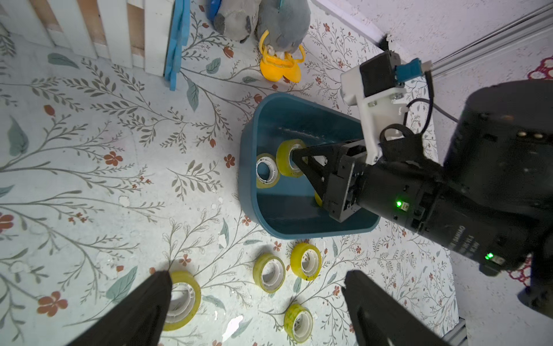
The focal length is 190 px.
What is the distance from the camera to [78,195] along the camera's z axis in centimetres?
18.9

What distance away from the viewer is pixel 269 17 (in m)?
0.270

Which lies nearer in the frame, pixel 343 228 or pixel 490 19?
pixel 343 228

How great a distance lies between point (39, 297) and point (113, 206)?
0.283 ft

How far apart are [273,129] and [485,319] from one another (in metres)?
0.813

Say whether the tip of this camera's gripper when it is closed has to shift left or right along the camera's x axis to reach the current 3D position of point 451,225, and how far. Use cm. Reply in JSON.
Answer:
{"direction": "right", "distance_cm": 15.6}

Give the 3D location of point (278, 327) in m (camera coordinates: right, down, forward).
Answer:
(0.023, 0.212, 0.280)

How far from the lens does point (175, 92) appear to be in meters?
0.248

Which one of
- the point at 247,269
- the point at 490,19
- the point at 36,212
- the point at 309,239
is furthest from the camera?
the point at 490,19

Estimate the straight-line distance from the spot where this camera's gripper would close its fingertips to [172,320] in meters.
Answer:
0.172

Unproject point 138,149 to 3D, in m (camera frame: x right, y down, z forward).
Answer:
(-0.140, -0.023, 0.220)

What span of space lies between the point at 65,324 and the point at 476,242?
353mm

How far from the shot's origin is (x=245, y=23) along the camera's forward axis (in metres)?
0.258

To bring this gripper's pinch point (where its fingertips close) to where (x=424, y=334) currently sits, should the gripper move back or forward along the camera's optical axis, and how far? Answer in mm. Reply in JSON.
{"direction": "back", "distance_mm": 38}

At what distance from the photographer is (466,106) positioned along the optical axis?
14.0cm

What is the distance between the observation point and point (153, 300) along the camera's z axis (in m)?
0.078

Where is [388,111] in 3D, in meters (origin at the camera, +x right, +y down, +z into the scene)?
(0.124, -0.055, 0.190)

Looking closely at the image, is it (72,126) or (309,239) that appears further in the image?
(309,239)

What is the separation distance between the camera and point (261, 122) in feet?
0.973

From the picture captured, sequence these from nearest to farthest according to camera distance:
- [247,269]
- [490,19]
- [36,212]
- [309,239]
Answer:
[36,212] < [247,269] < [309,239] < [490,19]

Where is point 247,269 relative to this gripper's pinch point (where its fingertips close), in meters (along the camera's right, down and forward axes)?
(-0.022, 0.077, 0.173)

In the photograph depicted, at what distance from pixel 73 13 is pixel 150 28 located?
2.19 inches

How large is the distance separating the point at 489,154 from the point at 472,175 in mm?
17

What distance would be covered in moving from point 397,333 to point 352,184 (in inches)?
6.28

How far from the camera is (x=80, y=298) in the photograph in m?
0.181

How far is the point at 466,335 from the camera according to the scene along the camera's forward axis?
1.908 ft

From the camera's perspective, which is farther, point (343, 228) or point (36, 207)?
point (343, 228)
